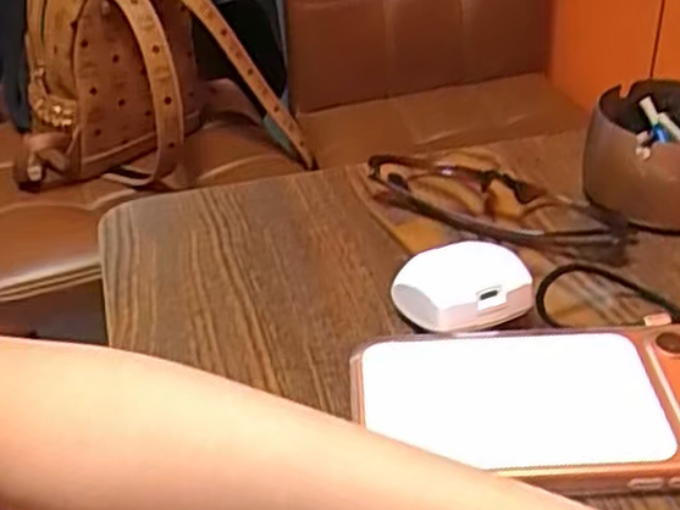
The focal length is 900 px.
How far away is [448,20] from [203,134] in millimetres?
408

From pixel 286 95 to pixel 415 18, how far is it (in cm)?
25.2

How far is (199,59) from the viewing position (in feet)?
4.016

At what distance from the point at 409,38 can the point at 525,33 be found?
19.6cm

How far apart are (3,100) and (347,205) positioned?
0.923 m

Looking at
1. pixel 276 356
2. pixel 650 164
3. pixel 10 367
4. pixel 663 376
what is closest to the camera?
pixel 10 367

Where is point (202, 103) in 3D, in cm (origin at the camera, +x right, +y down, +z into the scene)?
(-19.5, -21.5, 128.3)

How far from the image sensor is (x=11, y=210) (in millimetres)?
1141

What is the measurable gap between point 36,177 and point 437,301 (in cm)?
91.2

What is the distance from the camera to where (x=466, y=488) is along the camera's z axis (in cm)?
24.2

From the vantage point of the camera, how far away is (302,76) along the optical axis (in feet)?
4.631

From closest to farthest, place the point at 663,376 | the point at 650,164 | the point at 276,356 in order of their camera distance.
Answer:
1. the point at 663,376
2. the point at 276,356
3. the point at 650,164

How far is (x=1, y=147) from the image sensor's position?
1239 mm

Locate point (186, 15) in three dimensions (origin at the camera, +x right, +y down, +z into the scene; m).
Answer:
(-0.198, -0.310, 1.170)

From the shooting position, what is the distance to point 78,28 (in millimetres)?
1058

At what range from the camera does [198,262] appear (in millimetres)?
448

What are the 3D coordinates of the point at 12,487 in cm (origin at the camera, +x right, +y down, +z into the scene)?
(-10.5, 7.5, 29.3)

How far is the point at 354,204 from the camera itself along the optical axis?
0.491m

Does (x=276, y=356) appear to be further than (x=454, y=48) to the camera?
No

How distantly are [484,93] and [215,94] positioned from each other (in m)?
0.410

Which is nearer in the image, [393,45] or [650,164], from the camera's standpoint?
[650,164]

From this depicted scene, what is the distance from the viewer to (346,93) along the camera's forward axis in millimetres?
1432

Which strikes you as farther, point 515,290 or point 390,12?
point 390,12
